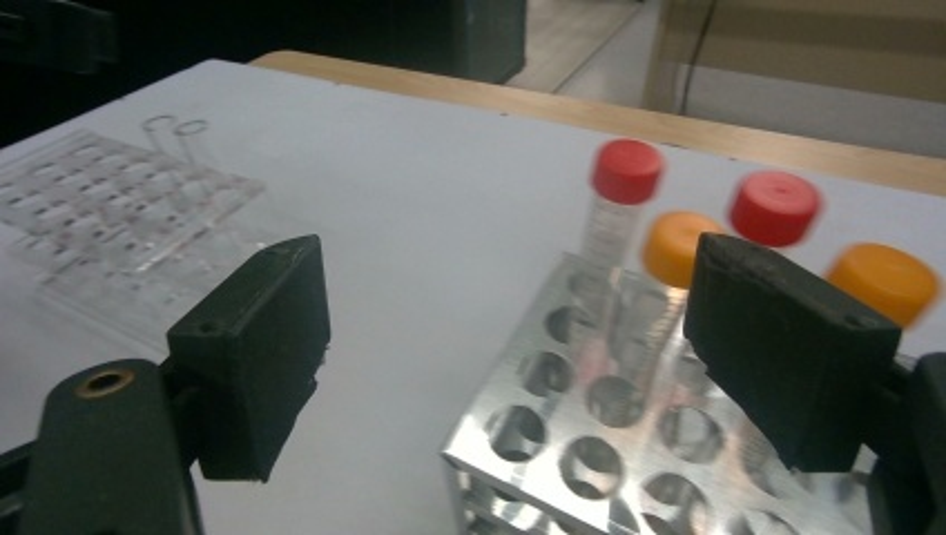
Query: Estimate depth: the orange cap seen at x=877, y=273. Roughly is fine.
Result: approximately 0.11 m
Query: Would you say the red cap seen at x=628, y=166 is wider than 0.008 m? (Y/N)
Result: Y
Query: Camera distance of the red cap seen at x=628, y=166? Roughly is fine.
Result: approximately 0.14 m
